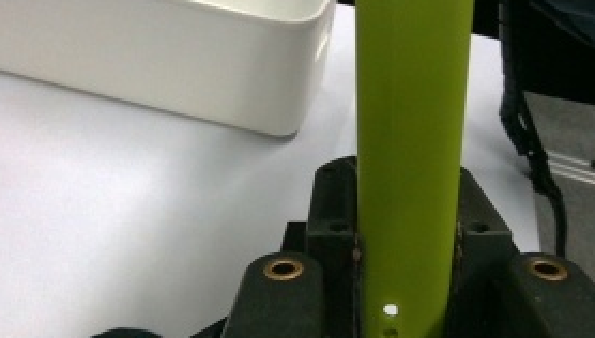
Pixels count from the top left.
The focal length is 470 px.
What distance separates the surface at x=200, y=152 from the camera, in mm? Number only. 322
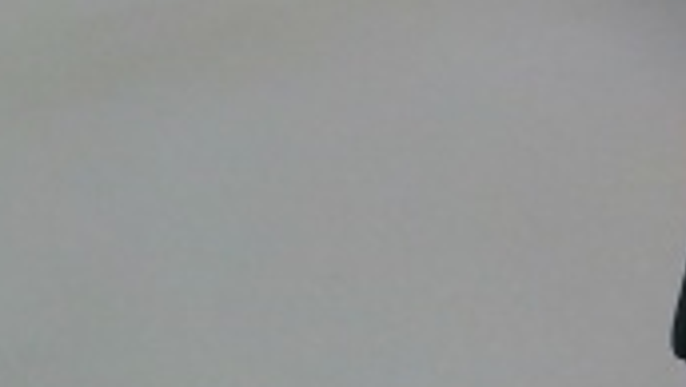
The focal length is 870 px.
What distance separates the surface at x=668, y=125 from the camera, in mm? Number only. 347
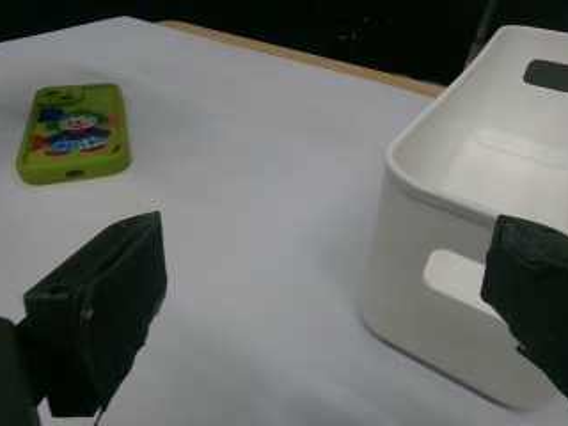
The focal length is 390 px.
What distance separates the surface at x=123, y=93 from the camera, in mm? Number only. 400
